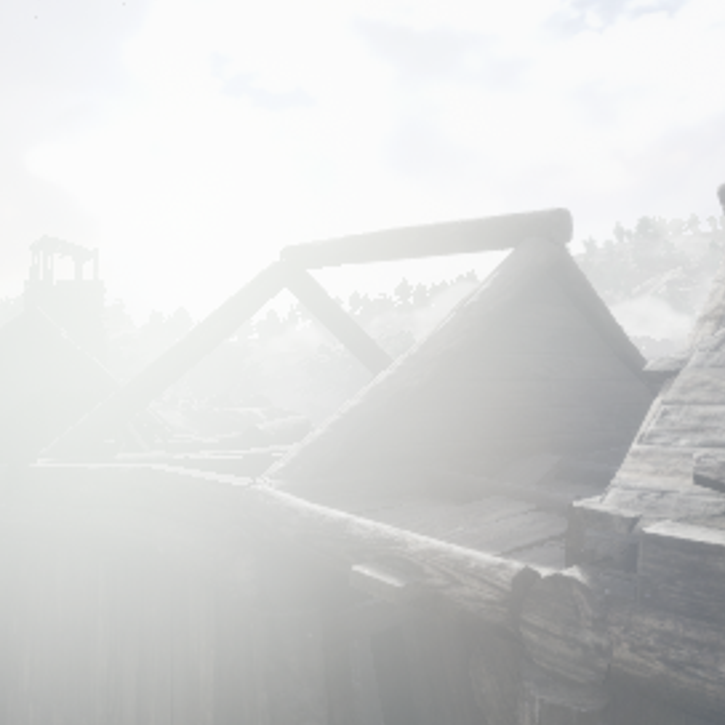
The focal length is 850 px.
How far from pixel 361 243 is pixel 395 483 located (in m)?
5.10

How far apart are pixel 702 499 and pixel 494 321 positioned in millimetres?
4405

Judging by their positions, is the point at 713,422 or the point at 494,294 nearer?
the point at 713,422

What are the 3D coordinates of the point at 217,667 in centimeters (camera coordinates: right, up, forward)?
(-126, -245, 749)

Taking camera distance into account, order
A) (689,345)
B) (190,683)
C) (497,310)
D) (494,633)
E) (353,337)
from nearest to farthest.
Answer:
(494,633)
(689,345)
(190,683)
(497,310)
(353,337)

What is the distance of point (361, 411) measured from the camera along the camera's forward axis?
8297 mm

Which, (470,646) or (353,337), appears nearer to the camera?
(470,646)

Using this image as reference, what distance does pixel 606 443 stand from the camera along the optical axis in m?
11.8

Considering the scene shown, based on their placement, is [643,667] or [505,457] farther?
[505,457]

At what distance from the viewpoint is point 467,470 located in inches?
369

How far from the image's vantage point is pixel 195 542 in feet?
25.2

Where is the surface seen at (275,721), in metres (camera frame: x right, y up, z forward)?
(-0.72, -2.58, 6.90)

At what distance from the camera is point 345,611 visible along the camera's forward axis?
768 cm

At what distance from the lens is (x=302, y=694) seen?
6.95 metres

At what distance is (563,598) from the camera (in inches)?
216

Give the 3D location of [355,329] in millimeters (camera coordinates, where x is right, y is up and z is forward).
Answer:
(-197, 631, 15138)

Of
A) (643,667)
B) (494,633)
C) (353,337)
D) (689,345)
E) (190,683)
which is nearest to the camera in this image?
(643,667)

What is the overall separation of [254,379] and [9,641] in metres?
66.1

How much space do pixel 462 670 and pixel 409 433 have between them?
6.96 ft

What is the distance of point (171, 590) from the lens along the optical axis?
8.06m

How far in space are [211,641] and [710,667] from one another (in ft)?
13.2

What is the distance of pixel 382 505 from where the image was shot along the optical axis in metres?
7.93

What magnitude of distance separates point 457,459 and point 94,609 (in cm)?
399
